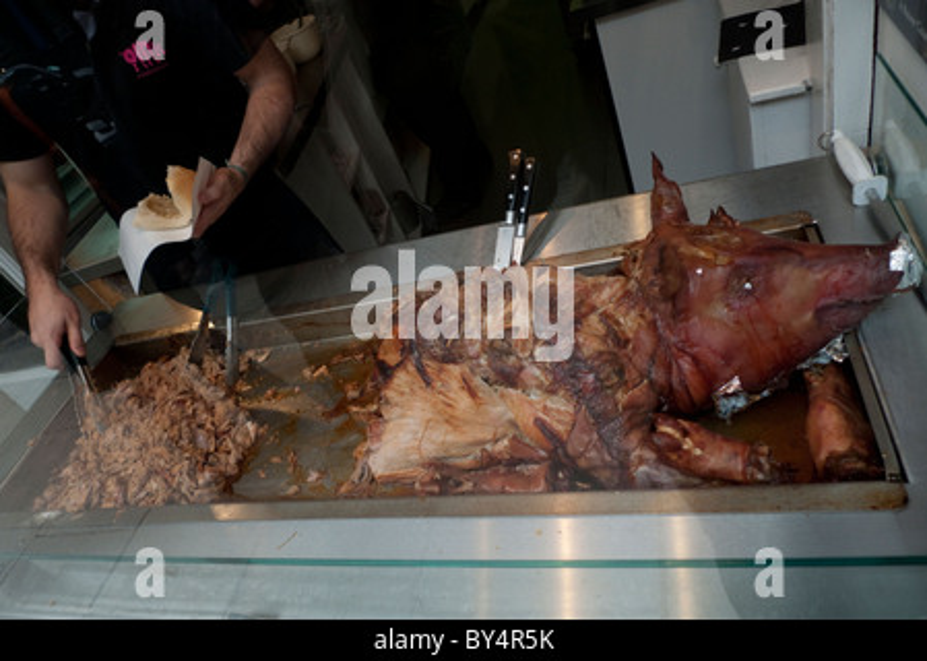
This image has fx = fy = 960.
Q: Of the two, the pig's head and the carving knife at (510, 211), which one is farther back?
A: the carving knife
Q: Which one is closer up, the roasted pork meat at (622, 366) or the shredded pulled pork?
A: the roasted pork meat
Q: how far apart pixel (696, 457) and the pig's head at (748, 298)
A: 0.22 m
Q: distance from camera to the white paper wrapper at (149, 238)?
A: 1.47 m
